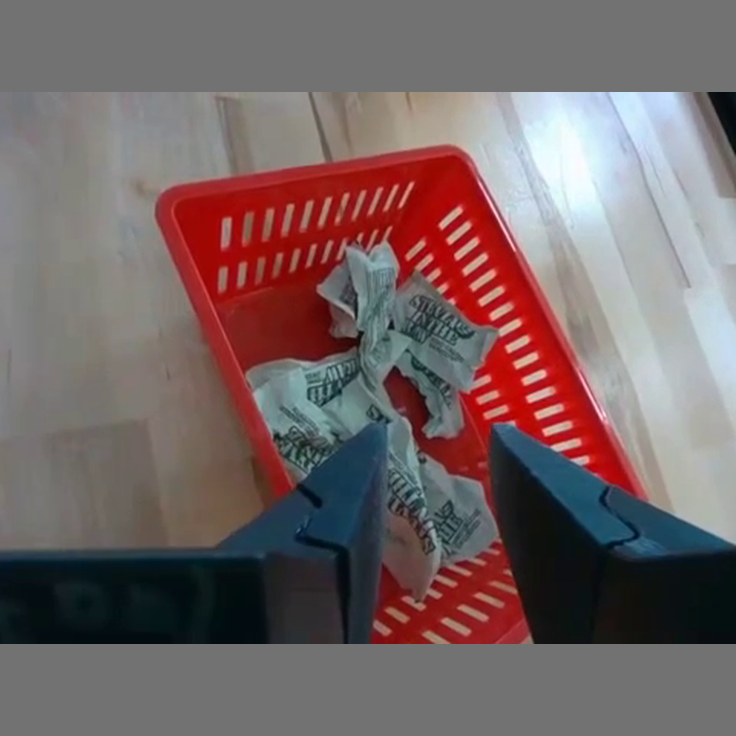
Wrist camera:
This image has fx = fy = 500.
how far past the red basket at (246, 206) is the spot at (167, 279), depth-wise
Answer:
around 1.4 inches
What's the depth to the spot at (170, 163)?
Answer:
around 7.9 inches
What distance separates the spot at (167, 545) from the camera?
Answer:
around 6.3 inches
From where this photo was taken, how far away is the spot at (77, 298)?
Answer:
around 6.8 inches
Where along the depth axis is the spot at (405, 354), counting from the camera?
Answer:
around 7.9 inches
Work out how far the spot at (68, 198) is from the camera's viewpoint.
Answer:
around 7.2 inches
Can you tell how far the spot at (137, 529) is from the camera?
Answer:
around 6.3 inches
